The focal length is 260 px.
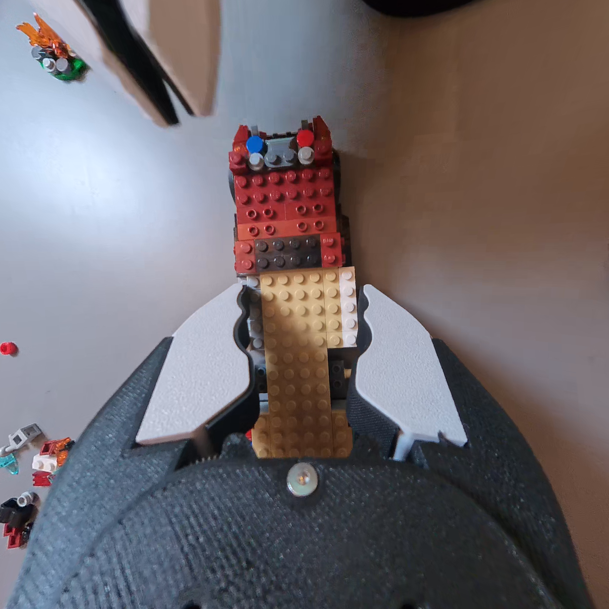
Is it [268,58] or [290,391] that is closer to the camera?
[290,391]

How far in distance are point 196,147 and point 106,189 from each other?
0.063 metres

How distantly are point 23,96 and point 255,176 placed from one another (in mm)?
175

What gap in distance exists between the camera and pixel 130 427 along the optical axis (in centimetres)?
6.2

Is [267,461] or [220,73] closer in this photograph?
[267,461]

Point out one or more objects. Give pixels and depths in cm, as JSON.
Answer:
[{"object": "grey desk", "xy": [99, 214], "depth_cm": 16.0}, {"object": "brick-built vehicle", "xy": [286, 211], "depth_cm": 12.4}]

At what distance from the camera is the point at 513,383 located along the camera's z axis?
14.0 cm

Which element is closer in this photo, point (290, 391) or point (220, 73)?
point (290, 391)

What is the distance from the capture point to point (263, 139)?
0.123 meters

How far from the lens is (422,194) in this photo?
14.3cm

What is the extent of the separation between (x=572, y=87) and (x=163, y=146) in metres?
0.230

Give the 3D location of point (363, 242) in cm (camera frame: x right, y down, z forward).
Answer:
(3.4, -3.6, 14.7)

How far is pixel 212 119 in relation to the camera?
0.153 metres

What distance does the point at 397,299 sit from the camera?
14.5cm

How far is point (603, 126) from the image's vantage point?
5.29 inches

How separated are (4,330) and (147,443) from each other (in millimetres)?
191

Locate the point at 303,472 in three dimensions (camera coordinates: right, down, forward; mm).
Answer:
(0, 34, 52)

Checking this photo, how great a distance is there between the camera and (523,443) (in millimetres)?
60
